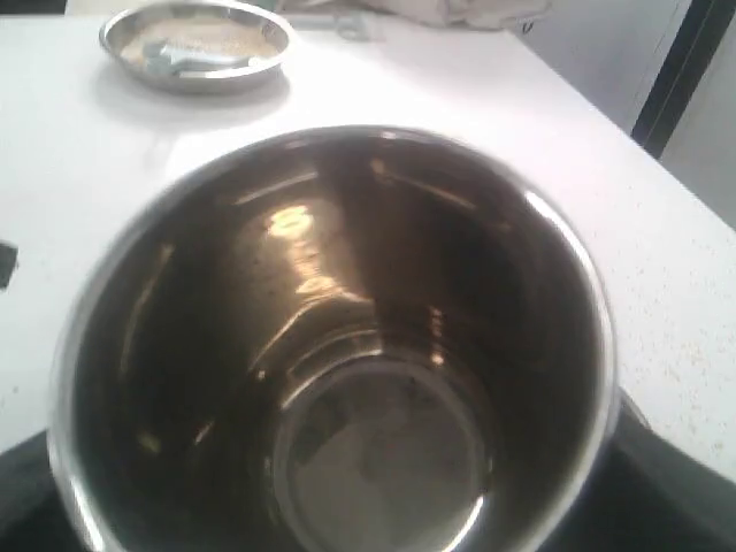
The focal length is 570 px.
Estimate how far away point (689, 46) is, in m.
1.13
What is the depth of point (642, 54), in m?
1.23
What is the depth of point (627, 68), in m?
1.27
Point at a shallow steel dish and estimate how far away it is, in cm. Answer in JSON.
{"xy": [196, 45], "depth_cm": 72.4}
